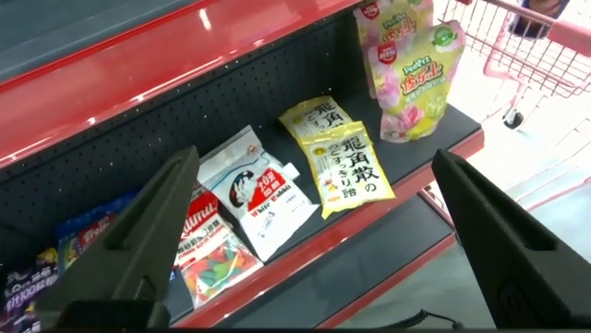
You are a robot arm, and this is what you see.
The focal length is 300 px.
What distance is the point at column 301, row 115 from the camera at?
Answer: approximately 68.6 cm
What distance is the point at column 391, row 315 from the camera at?
Answer: approximately 90.6 cm
What distance is the point at column 219, row 219 from the camera at?
Answer: approximately 52.8 cm
What distance is the point at column 386, row 65 from the camera at?
Answer: approximately 51.9 cm
